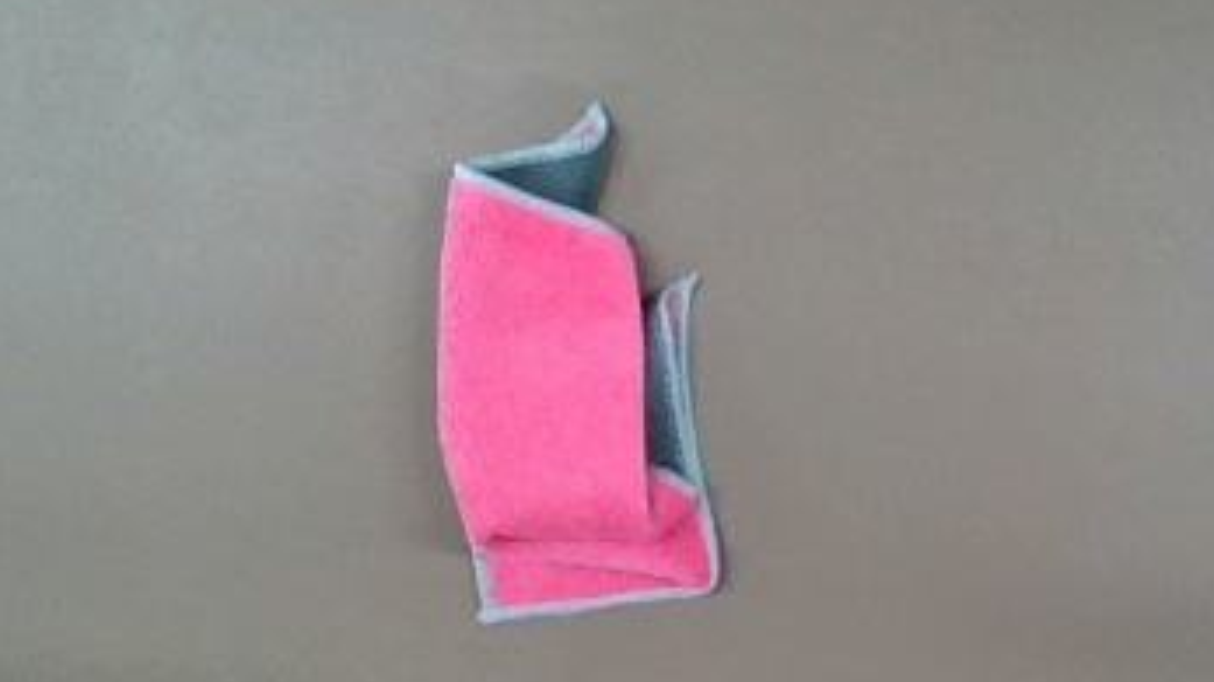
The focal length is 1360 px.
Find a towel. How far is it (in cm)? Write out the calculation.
Location: (568, 414)
Edges: (547, 145), (589, 608)
Apparent size = sqrt((589 - 547)^2 + (608 - 145)^2) = 465 px
Real size ≈ 19.3 cm
Distance = focal length * real size / apparent size = 1360 * 19.3 / 465 = 56.4 cm
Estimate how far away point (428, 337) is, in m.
0.568
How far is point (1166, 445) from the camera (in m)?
0.573
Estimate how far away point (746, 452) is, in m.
0.574
